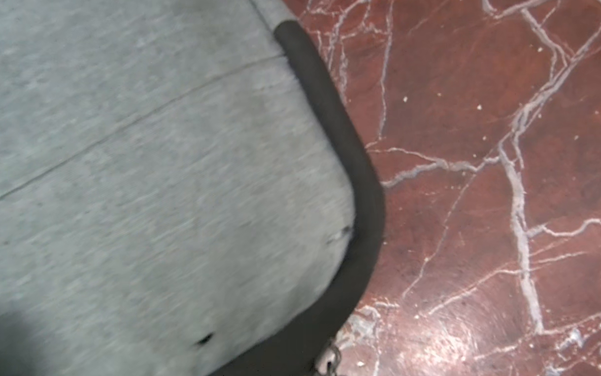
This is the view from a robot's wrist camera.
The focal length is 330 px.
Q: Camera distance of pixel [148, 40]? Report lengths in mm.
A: About 119 millimetres.
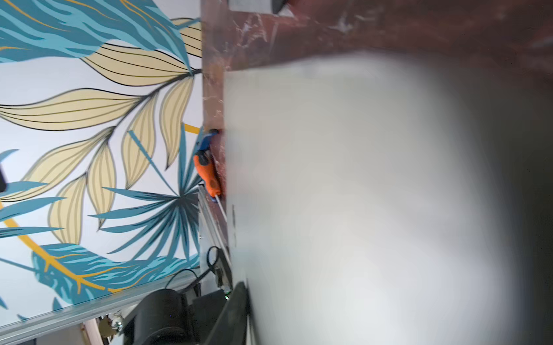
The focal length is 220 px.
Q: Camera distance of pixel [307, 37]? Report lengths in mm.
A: About 147 millimetres.
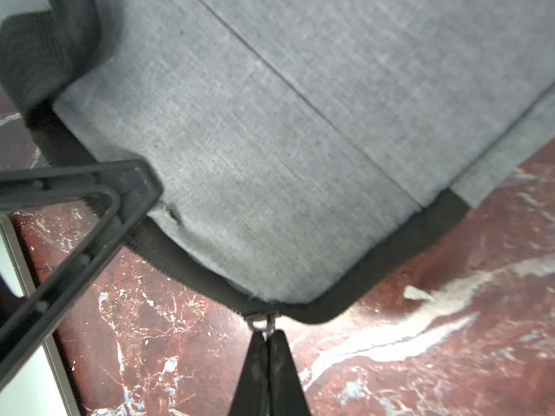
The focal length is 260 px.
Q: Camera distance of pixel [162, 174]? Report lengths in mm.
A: About 96 millimetres.
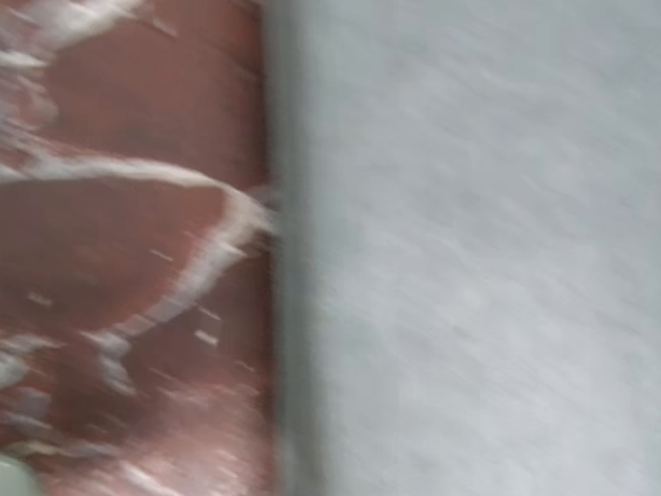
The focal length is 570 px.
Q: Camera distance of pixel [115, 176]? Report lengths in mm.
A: About 142 millimetres.
